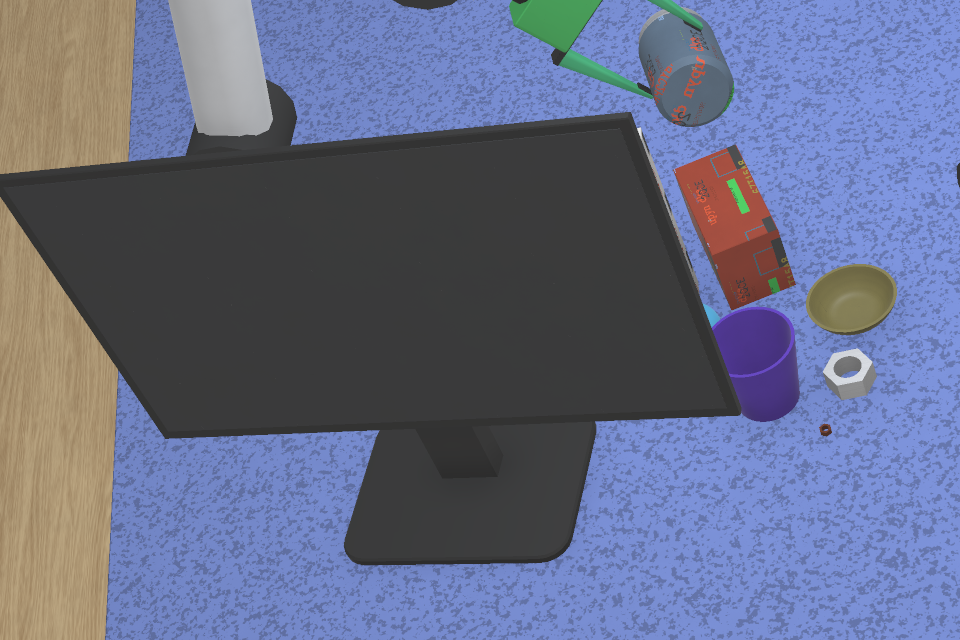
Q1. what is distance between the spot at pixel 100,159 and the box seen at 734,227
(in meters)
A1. Approximately 2.3 m.

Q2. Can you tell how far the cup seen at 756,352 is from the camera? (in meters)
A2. Roughly 1.9 m from the viewpoint.

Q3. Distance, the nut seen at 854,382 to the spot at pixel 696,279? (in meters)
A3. Somewhere around 0.2 m.

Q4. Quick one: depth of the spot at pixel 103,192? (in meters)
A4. Roughly 1.7 m from the viewpoint.

